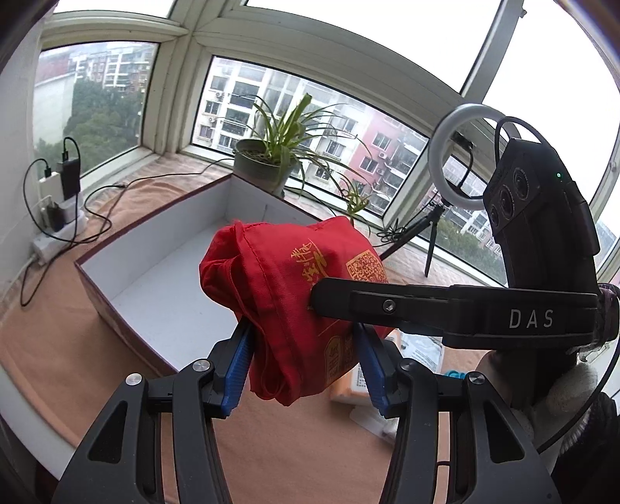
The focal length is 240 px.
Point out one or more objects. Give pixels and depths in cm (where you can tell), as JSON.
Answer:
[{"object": "red cloth bag", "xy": [287, 295], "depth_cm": 10.3}, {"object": "ring light", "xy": [465, 155]}, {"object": "open brown box", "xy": [128, 330], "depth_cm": 15.8}, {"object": "potted plant", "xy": [264, 167], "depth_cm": 44.8}]

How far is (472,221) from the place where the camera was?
656mm

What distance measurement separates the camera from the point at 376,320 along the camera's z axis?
91 millimetres

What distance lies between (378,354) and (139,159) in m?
0.69

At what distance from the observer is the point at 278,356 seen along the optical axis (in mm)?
100

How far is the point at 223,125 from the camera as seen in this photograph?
57.5cm

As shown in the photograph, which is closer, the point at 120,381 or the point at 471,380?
the point at 471,380

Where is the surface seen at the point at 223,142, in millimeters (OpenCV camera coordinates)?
(-240, -335, 609)

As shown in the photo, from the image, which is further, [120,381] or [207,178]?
[207,178]

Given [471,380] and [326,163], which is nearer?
[471,380]

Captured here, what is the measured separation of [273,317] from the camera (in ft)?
0.33

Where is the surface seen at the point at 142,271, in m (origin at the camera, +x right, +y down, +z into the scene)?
(-0.238, 0.021, 0.290)

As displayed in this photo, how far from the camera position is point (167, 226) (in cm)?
30.1

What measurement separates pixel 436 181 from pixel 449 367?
0.39 meters

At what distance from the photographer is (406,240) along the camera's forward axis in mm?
536

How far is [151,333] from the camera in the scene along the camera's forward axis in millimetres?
245

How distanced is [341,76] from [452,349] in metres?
0.66
